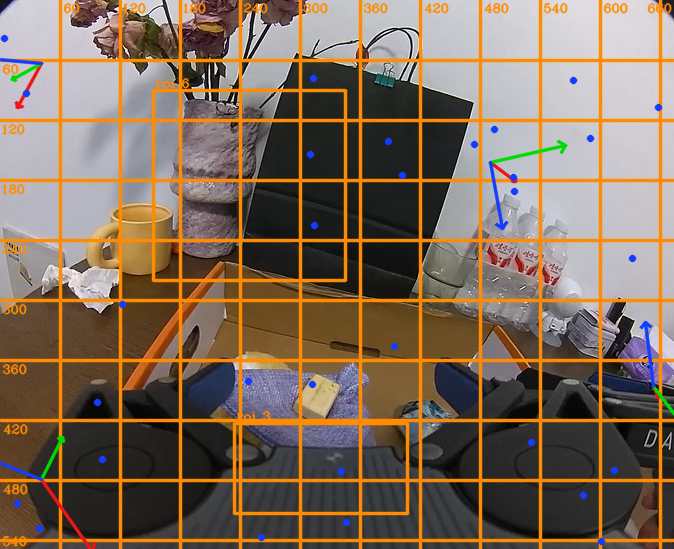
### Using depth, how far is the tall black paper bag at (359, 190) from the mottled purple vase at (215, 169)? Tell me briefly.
~7.9 inches

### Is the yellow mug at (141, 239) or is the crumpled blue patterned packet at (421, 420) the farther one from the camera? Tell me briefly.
Farther: the yellow mug

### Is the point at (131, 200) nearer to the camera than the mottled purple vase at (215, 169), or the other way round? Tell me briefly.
The mottled purple vase at (215, 169) is the nearer one.

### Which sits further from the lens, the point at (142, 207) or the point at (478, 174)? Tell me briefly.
Looks like the point at (478, 174).

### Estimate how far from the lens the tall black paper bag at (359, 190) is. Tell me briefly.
15.9 inches, roughly.

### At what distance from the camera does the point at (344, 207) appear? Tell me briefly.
The depth is 16.3 inches.

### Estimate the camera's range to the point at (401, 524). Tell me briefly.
1.5 inches.

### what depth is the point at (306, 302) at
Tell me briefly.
13.1 inches from the camera.

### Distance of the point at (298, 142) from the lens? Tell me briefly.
Roughly 15.2 inches from the viewpoint.

